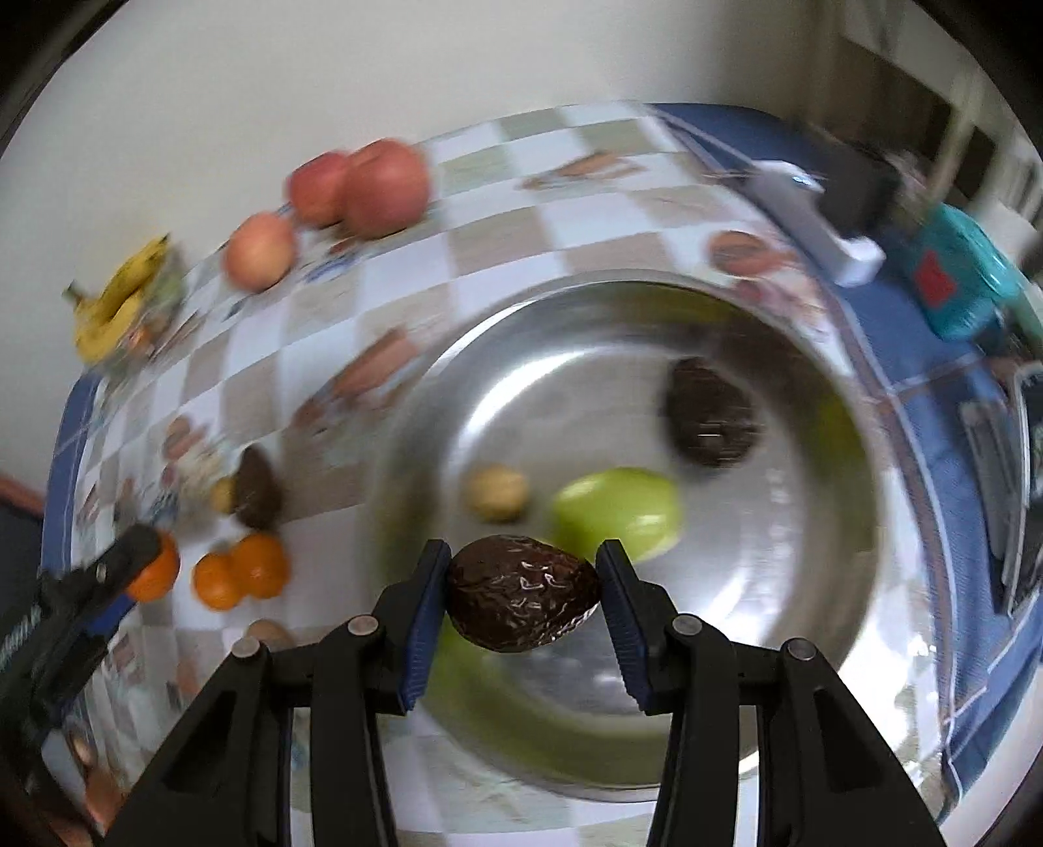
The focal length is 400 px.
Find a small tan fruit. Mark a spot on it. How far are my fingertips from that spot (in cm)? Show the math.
Where the fingertips would meet: pixel (523, 558), depth ≈ 12.9 cm
Small tan fruit: pixel (497, 494), depth ≈ 16.6 cm
Forward = object depth - fingertip depth = 16.6 - 12.9 = 3.7 cm
Right of the fingertips ≈ -1.0 cm
Down from the fingertips ≈ -1.7 cm
Distance = sqrt(forward^2 + right^2 + down^2) = sqrt(3.7^2 + (-1.0)^2 + (-1.7)^2) = 4.2 cm
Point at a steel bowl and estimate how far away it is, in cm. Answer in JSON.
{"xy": [848, 587], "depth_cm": 12.2}
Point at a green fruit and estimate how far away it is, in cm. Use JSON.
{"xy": [620, 515], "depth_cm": 13.7}
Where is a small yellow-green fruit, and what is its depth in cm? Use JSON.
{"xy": [223, 496], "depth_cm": 19.3}
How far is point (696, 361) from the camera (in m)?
0.170
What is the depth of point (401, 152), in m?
0.220
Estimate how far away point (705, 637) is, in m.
0.069
